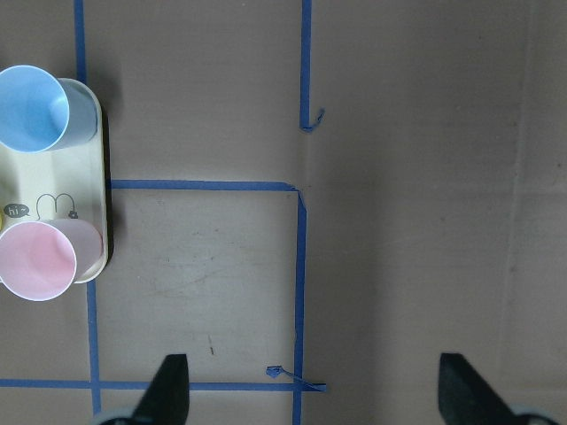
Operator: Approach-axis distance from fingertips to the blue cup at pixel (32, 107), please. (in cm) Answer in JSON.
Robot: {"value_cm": 27.4}
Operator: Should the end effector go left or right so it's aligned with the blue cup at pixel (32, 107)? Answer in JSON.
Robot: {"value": "left"}
